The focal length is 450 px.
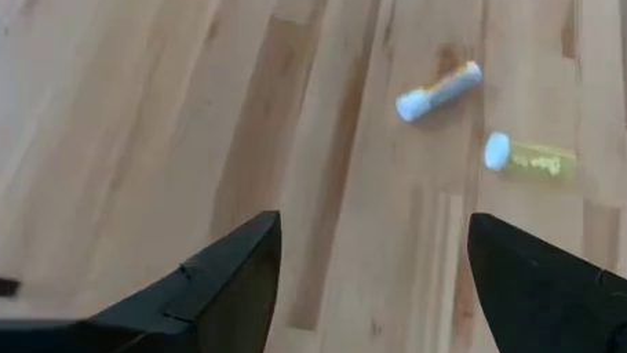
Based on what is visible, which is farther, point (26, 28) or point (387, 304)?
point (26, 28)

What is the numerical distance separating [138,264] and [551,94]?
13.32 inches

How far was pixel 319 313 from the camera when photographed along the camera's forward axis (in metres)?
0.294

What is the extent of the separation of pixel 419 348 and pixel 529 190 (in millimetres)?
142

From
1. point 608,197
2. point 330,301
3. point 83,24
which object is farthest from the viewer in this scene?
point 83,24

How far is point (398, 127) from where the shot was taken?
33.7 cm

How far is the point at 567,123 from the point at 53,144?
15.24 inches

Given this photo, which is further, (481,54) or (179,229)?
(481,54)

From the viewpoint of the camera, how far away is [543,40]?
1.211 feet

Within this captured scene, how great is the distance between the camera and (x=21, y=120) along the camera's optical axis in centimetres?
32.4

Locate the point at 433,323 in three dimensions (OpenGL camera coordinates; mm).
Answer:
(80, -97, -295)

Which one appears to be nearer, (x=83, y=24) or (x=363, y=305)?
(x=363, y=305)

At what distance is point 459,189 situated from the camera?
1.064 feet

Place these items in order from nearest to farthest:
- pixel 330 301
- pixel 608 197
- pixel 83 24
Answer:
pixel 330 301, pixel 608 197, pixel 83 24

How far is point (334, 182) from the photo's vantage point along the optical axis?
12.65 inches

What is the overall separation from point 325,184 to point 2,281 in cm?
20.5

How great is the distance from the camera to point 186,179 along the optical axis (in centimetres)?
31.7

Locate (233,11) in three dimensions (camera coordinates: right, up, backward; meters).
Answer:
(-0.065, 0.134, -0.362)

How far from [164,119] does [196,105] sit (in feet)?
0.080

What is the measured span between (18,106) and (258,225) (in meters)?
0.309

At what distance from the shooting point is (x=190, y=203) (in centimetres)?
31.2

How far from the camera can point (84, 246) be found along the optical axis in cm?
30.0

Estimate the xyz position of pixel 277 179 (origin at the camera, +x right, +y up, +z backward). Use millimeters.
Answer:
(-25, -2, -320)
